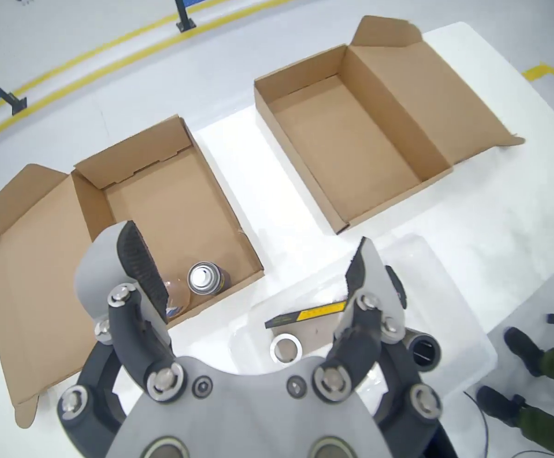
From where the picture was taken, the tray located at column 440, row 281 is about 30.4 cm away.
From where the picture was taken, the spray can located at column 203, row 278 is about 27.5 cm away.
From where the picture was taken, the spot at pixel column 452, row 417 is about 92.2 cm away.
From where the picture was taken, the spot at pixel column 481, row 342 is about 29.1 cm away.
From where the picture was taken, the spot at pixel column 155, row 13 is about 151.9 cm away.
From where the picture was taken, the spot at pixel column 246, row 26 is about 173.1 cm away.
